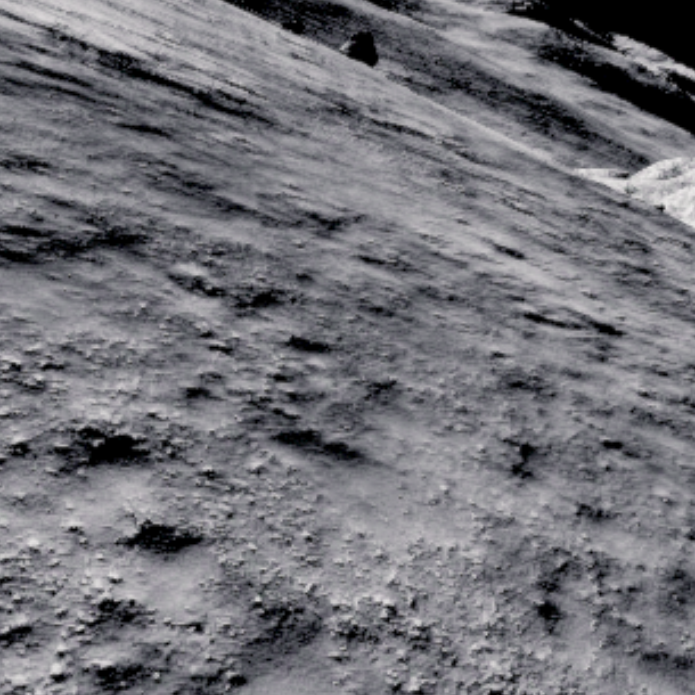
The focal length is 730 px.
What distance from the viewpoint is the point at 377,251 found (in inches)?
558

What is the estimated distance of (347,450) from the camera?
854 centimetres

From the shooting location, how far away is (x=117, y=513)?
6.27 m

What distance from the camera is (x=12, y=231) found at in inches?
346

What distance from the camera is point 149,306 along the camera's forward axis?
892 cm

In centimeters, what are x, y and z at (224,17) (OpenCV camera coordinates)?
(-527, -1423, 2908)

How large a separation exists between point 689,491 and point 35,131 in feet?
38.4

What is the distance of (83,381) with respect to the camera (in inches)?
287

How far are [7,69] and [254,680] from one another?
40.6ft

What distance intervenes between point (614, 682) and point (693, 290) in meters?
18.3

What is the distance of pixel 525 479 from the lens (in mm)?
9864

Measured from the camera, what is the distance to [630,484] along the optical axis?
36.5 ft

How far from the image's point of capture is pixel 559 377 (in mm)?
13174

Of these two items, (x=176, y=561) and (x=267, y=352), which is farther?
(x=267, y=352)

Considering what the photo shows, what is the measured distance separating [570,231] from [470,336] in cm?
1180

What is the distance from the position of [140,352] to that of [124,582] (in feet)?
9.62

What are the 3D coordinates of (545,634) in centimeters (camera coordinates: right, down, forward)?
(182, 260, 773)

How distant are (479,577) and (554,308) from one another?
30.8ft

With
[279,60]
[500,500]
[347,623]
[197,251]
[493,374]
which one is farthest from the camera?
[279,60]

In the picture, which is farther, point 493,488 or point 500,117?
point 500,117

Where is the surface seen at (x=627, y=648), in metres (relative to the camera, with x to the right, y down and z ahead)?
(2.70, 2.84, 8.18)

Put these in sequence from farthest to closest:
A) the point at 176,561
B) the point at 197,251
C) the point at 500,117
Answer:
the point at 500,117
the point at 197,251
the point at 176,561

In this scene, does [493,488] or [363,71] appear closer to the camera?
[493,488]
